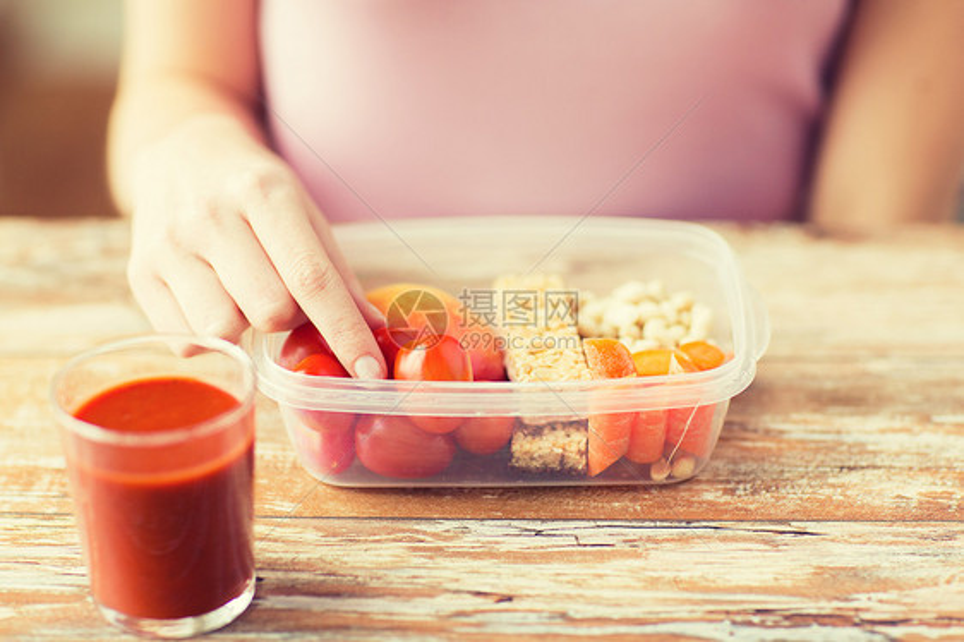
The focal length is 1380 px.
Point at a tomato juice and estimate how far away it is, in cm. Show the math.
Location: (165, 496)
Endpoints: (158, 376), (172, 618)
Span in the image = sqrt((172 - 158)**2 + (618 - 376)**2) = 242 px
True span ~ 7.8 cm
Distance from the camera = focal length * true span / span in the image = 1380 * 7.8 / 242 = 44.5 cm
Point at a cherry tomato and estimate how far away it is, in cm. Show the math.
Location: (402, 447)
Endpoints: (355, 436), (450, 459)
Span in the image = sqrt((450 - 355)**2 + (459 - 436)**2) = 98 px
True span ~ 3.6 cm
Distance from the camera = focal length * true span / span in the image = 1380 * 3.6 / 98 = 50.7 cm
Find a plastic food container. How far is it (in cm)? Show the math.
Location: (522, 407)
Endpoints: (280, 407), (764, 314)
Span in the image = sqrt((764 - 280)**2 + (407 - 314)**2) = 493 px
True span ~ 18.8 cm
Distance from the camera = focal length * true span / span in the image = 1380 * 18.8 / 493 = 52.6 cm
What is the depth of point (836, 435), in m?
0.56
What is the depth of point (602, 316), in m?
0.59
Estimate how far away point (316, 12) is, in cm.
70.6
